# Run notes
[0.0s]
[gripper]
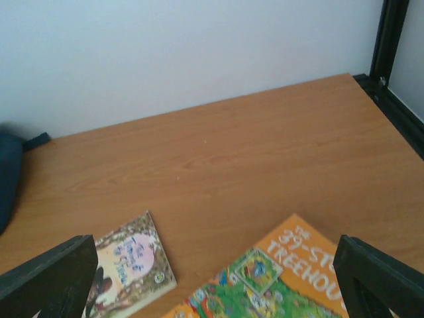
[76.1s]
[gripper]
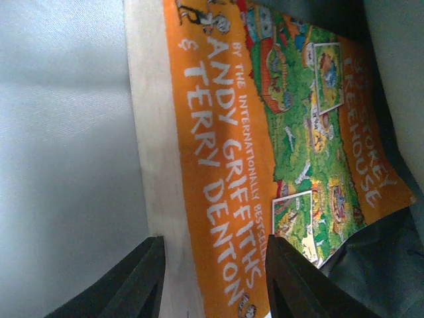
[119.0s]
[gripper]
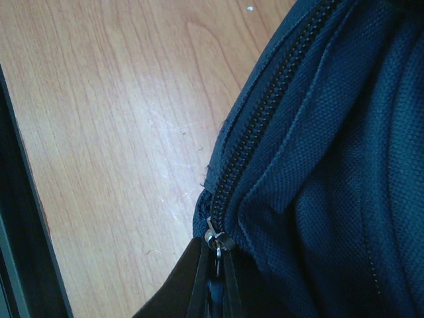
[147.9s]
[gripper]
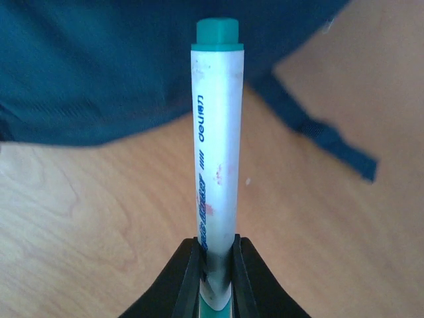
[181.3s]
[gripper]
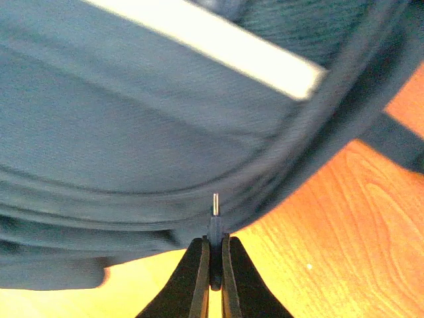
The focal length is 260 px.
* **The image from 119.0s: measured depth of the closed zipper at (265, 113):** 85 mm
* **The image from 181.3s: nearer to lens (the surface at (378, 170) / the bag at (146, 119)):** The bag at (146, 119)
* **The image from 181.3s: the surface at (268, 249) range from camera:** 174 mm
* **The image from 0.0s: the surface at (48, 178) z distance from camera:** 538 mm
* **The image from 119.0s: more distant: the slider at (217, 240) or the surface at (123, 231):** The surface at (123, 231)
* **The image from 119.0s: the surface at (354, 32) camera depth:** 86 mm
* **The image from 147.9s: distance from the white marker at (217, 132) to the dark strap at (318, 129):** 189 mm
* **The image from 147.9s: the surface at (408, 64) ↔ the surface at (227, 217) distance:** 273 mm
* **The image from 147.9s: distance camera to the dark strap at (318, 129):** 229 mm
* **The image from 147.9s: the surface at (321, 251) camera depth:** 248 mm
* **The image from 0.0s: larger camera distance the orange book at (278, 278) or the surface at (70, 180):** The surface at (70, 180)
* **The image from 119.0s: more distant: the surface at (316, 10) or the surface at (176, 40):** The surface at (176, 40)
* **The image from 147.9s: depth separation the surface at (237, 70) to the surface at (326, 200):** 181 mm
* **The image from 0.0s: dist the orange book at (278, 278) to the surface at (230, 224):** 103 mm
